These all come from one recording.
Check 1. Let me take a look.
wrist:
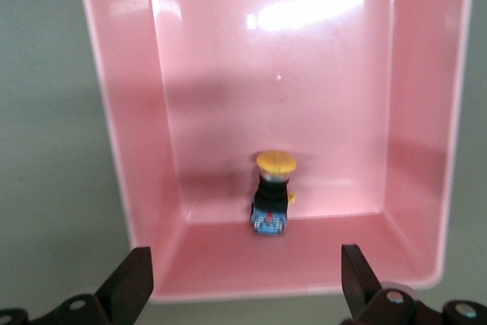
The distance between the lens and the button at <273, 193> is 310 millimeters.
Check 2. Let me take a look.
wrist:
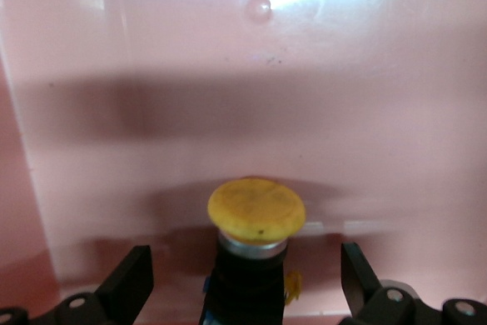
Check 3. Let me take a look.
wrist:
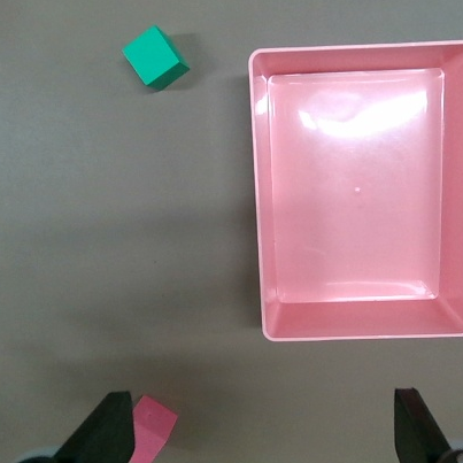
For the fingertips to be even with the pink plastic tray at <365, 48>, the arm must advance 324 millimeters.
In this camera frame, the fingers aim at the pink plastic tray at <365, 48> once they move up.
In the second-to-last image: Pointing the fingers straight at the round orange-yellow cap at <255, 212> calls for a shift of 6 millimeters right and 33 millimeters up.
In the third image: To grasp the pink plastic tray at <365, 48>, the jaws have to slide right.
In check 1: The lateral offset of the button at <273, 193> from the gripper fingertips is 17 millimeters right.
